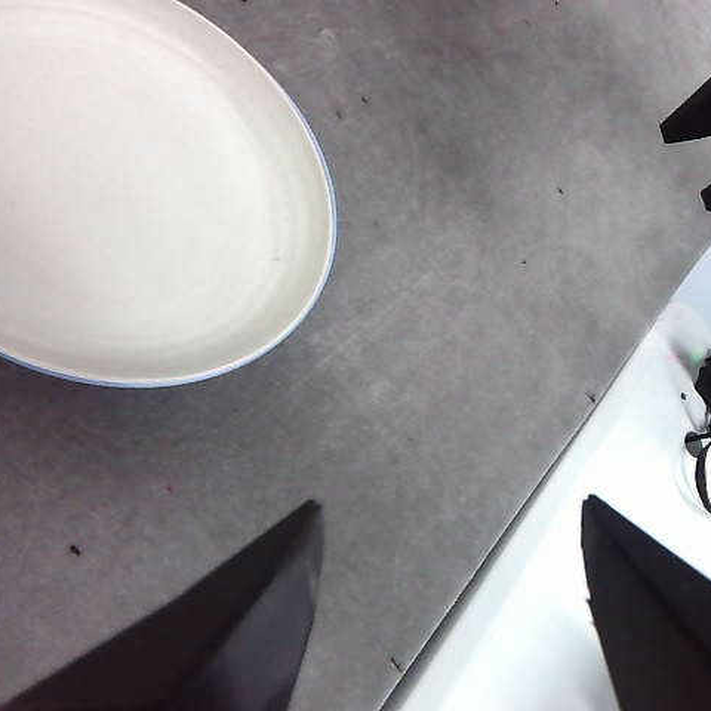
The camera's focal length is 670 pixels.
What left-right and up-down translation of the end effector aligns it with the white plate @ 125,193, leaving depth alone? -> 15.2 centimetres to the left and 3.2 centimetres up.
